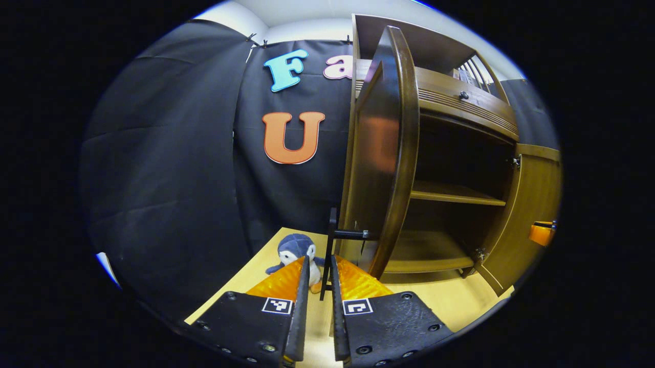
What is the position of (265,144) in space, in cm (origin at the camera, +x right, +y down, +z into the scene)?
(-28.0, -21.8, 69.6)

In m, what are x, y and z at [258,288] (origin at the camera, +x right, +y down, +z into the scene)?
(-0.042, 0.071, 0.076)

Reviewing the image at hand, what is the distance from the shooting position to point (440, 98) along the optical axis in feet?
0.775

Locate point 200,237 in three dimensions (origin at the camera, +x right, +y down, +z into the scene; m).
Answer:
(-0.593, 0.276, 0.572)

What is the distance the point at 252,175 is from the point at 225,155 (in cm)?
17.6

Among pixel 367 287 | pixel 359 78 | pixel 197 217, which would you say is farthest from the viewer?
pixel 197 217

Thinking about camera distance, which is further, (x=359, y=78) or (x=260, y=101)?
(x=260, y=101)

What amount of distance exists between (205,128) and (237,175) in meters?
0.318

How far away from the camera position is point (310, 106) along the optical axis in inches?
26.63

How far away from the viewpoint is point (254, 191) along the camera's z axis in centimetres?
76.1

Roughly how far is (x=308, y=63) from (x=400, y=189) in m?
0.888

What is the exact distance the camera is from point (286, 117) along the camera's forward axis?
66.3 centimetres

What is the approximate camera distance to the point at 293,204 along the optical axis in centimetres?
77.7

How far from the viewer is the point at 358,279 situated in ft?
0.302

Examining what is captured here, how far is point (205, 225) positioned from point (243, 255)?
327mm

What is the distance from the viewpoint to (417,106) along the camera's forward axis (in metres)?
0.089

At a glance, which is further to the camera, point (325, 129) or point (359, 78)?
point (325, 129)

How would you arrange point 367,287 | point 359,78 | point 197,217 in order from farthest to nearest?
point 197,217
point 359,78
point 367,287

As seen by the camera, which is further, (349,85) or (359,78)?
(349,85)

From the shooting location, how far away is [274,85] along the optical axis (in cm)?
65.3

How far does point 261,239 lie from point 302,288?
87.9 centimetres

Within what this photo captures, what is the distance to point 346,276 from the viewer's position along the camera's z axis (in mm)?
97

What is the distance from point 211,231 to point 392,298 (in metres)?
0.838
